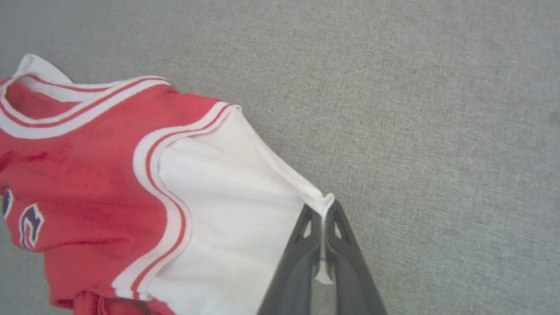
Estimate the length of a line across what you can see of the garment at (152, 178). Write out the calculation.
Physical size ≈ 14.5 cm
Endpoints: (128, 299), (171, 86)
Apparent size = √((171 − 128)² + (299 − 86)²) = 217 px
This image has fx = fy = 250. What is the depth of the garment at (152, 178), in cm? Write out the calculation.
Distance = focal length × physical size ÷ apparent size = 250 × 14.5 ÷ 217 = 16.7 cm
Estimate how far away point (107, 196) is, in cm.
15.6
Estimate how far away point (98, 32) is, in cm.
23.3
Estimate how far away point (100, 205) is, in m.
0.158
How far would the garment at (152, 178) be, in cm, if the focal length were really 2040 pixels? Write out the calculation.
Distance = focal length × physical size ÷ apparent size = 2040 × 14.5 ÷ 217 = 136.3 cm
